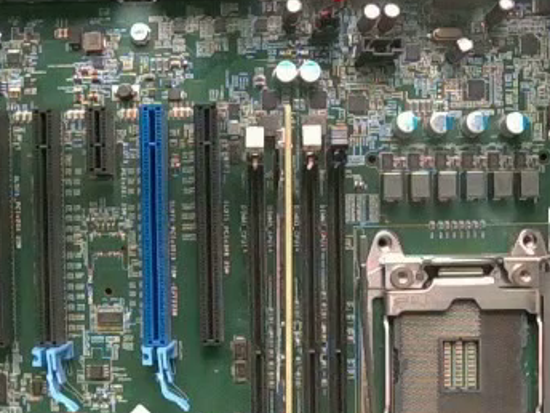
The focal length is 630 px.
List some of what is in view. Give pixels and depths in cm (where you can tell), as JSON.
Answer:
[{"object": "processor socket", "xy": [459, 360], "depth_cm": 24.1}, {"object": "motherboard", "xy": [109, 282], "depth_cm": 24.0}, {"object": "ram", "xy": [286, 298]}]

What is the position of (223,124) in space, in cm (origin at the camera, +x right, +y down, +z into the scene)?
(-2.0, -3.1, 24.3)

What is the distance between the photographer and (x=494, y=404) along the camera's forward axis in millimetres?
240

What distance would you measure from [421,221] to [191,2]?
12.2cm

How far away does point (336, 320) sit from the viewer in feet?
0.79

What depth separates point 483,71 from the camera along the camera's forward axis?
0.812 ft

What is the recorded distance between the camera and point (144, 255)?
23.5 centimetres

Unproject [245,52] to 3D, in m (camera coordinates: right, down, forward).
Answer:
(-0.012, -0.059, 0.245)

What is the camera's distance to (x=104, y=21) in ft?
0.80

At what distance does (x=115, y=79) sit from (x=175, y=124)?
1.13 inches

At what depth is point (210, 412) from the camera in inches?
9.42

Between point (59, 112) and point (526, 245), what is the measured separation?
0.613 feet

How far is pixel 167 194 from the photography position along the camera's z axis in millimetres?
238

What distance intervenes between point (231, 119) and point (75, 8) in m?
0.07

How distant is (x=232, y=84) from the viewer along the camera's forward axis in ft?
0.80
